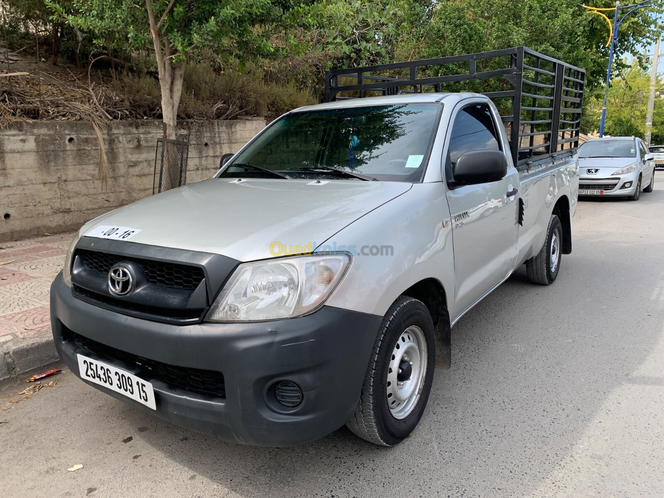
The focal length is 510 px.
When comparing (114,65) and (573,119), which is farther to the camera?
(114,65)

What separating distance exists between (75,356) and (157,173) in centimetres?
578

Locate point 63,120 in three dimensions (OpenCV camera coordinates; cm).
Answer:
(-377, -179, 711)

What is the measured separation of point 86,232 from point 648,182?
51.2 feet

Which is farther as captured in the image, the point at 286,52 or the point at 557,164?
the point at 286,52

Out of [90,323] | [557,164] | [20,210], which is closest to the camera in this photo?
[90,323]

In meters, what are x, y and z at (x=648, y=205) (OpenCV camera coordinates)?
(7.53, -1.03, 12.05)

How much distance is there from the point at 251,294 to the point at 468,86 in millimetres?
12323

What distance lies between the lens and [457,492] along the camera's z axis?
2412 mm

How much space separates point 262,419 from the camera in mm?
2129

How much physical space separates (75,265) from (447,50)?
12990 mm

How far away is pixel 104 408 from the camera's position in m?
3.21

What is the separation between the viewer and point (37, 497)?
242 centimetres

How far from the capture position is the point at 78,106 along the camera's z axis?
735 centimetres

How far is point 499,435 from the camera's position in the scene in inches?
113

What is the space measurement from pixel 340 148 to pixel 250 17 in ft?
11.5

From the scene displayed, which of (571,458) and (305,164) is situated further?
(305,164)

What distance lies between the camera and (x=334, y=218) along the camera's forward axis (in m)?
2.43

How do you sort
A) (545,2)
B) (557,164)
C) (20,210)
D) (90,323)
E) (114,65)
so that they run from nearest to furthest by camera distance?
(90,323), (557,164), (20,210), (114,65), (545,2)

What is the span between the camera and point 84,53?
9.25 meters

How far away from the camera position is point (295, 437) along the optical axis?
2162 mm

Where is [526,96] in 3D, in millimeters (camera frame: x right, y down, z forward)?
(1849, -1454, 4824)

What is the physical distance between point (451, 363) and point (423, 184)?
58.7 inches
